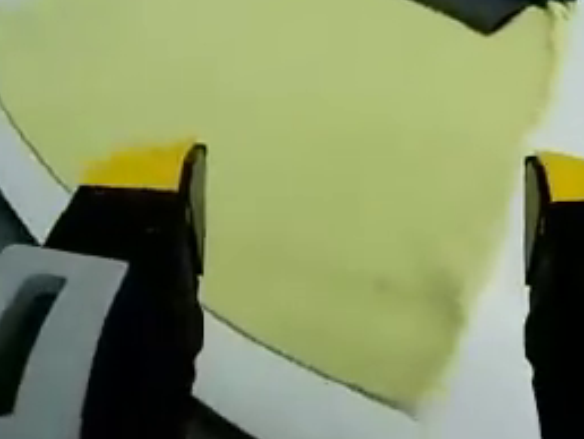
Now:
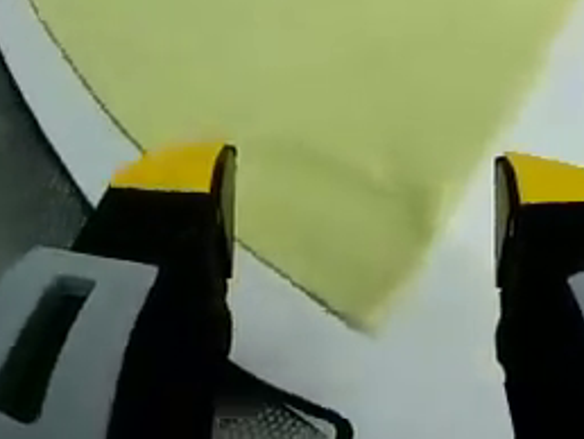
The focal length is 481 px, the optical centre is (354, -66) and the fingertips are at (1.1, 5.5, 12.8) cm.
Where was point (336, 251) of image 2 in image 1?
[374, 348]
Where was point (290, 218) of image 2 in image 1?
[324, 326]
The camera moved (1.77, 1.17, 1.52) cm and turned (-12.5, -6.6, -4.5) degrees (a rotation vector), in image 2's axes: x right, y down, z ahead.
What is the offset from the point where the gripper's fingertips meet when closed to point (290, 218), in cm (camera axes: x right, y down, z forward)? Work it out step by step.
Same point in image 1: (324, 326)
Lens distortion: too large to triangulate
Depth by eye ≈ 14.6 cm
Right of the camera ≈ -2.2 cm
Down from the camera ≈ 9.9 cm
From the fingertips = (right, down, depth) - fingertips = (-2.2, 9.9, 14.6) - (1.1, 5.5, 12.8) = (-3.3, 4.4, 1.8) cm
Between the fingers? no
